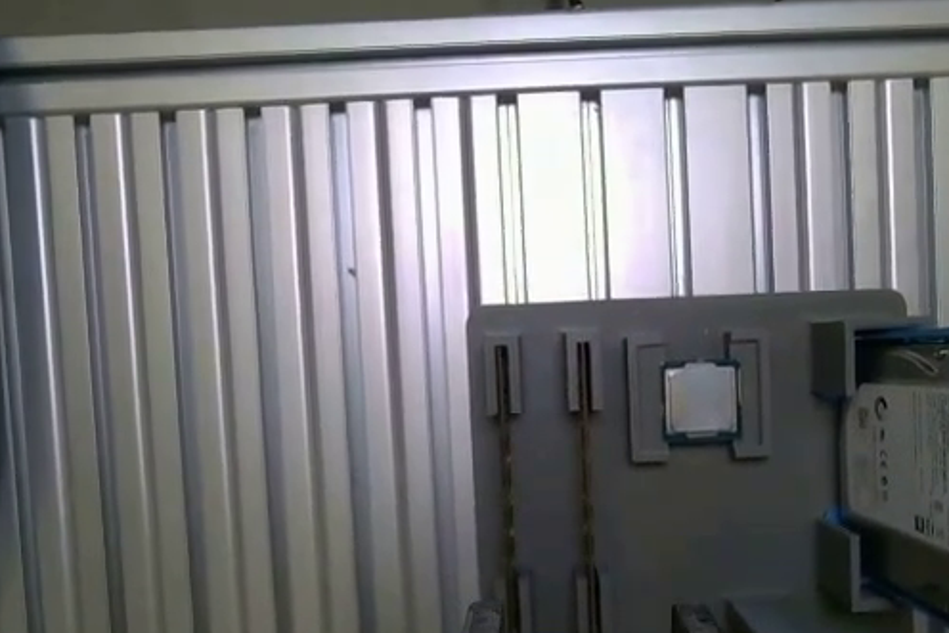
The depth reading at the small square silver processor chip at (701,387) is 34 centimeters.
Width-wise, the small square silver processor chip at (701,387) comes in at 3 centimeters.
